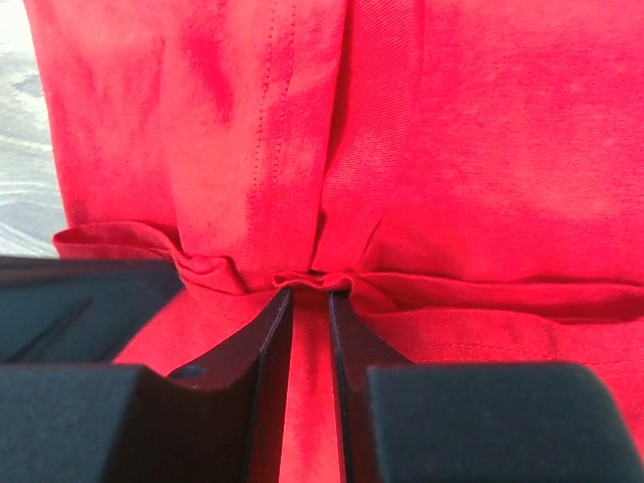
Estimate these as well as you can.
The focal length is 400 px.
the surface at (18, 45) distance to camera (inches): 7.7
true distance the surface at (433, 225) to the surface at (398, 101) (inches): 1.4
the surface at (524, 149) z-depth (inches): 3.9
